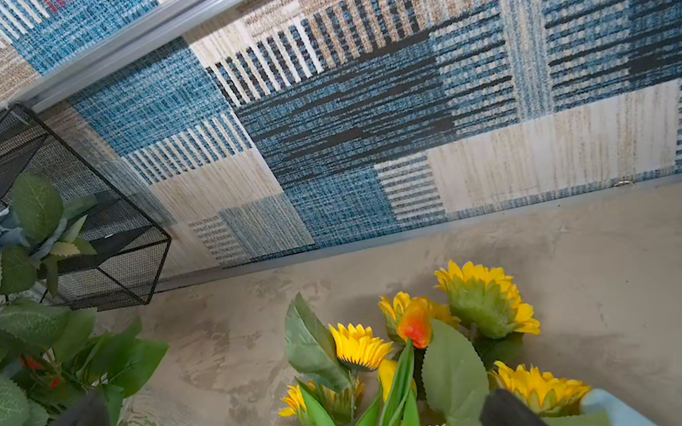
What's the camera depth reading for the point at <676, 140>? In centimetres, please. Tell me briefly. Seen from the camera, the point at <676, 140> lies at a depth of 48.8 cm.
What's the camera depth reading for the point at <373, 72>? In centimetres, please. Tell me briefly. Seen from the camera, the point at <373, 72> lies at a depth of 46.5 cm.
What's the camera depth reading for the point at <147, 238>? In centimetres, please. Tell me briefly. Seen from the camera, the point at <147, 238> lies at a depth of 67.3 cm.
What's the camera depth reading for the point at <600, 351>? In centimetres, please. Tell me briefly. Seen from the camera, the point at <600, 351> lies at a depth of 41.1 cm.
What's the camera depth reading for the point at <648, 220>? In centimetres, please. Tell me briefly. Seen from the camera, the point at <648, 220> lies at a depth of 47.3 cm.
